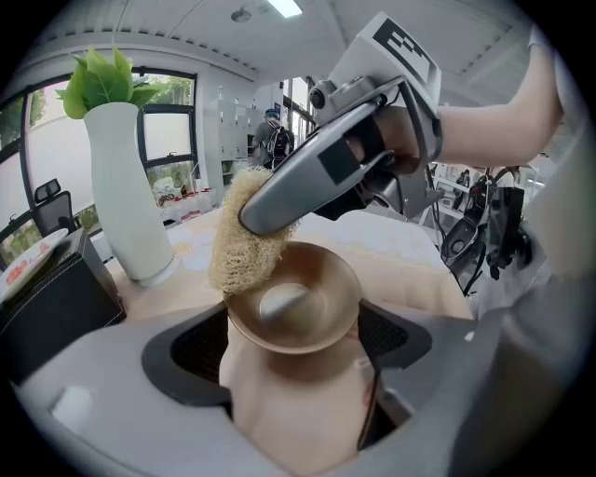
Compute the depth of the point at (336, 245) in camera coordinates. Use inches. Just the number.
10.2
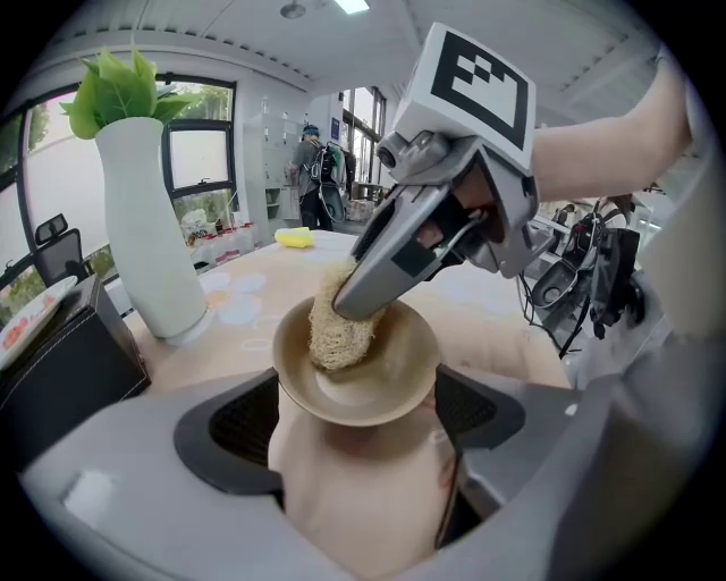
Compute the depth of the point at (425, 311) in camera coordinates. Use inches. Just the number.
9.0
